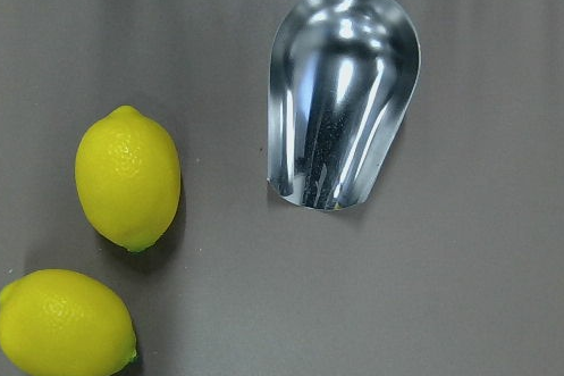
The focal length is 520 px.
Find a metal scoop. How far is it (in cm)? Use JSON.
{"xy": [345, 58], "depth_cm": 34.5}
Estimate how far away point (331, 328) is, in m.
0.377
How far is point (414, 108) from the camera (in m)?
0.380
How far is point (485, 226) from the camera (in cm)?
38.0
